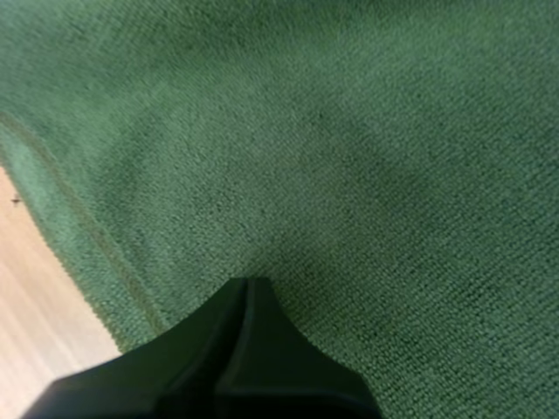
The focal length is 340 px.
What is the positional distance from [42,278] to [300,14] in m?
0.152

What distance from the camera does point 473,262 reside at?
109mm

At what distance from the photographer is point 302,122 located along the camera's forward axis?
0.125m

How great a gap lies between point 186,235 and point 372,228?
6.9 centimetres

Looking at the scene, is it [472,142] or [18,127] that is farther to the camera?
[18,127]

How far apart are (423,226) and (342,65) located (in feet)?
0.216

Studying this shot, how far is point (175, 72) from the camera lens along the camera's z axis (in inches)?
5.51

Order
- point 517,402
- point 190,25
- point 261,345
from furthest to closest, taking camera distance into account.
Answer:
point 190,25 > point 517,402 > point 261,345

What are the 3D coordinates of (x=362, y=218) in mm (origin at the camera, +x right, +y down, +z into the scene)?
(27, 4, 117)

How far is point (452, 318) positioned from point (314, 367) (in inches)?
2.66

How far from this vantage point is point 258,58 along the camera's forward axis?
13.3 cm

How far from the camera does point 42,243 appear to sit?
0.475ft

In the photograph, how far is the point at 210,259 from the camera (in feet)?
0.414

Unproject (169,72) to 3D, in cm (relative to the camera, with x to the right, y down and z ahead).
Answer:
(-4.8, -5.6, 14.0)

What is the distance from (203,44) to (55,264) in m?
0.111

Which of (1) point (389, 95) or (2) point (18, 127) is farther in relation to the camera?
(2) point (18, 127)

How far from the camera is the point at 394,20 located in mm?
124

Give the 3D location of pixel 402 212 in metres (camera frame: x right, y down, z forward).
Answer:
(0.040, 0.002, 0.115)

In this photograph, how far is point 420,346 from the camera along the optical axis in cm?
10.8

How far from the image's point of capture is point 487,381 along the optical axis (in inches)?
4.06

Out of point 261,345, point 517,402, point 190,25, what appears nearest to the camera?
point 261,345

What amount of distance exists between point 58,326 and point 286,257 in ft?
0.334

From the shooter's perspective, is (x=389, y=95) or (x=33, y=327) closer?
(x=389, y=95)
